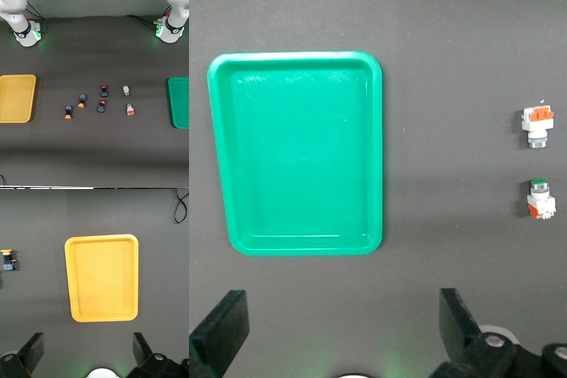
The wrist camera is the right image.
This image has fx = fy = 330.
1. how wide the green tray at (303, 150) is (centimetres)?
26.5 cm
